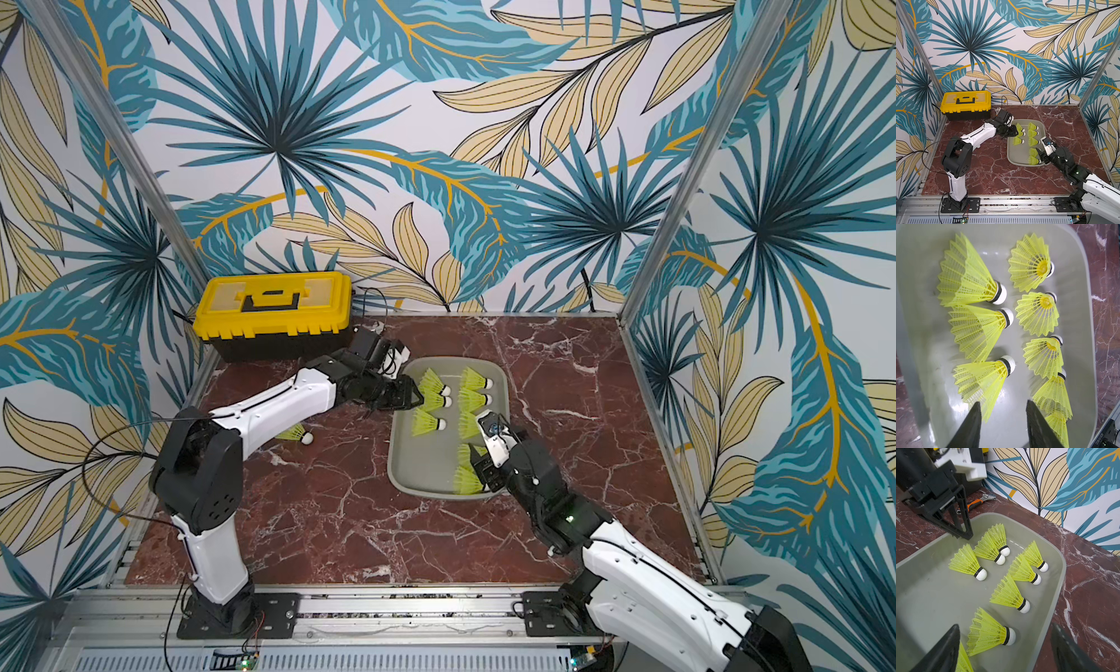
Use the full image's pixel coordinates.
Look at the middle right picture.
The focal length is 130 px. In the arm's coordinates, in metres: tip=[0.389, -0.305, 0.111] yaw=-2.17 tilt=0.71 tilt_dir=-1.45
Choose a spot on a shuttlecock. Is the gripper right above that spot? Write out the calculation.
Shuttlecock: pixel (979, 383)
Where the gripper would land: (984, 388)
Gap right in the image: about -0.005 m
Gap up in the image: about 0.007 m
Image right, in the arm's axes = (cos(yaw), sin(yaw)) = (cos(-2.17), sin(-2.17)) = (-0.564, -0.826)
Image up, in the arm's axes = (-sin(yaw), cos(yaw)) = (0.826, -0.564)
Move = gap right * image right + gap up * image up = -0.005 * (-0.564, -0.826) + 0.007 * (0.826, -0.564) = (0.009, 0.000) m
Goal = tip + move = (0.389, -0.305) + (0.009, 0.000) = (0.398, -0.305) m
Length of the move = sqrt(0.009^2 + 0.000^2) = 0.009 m
Lined up (within 0.02 m)? 0.009 < 0.02, so yes
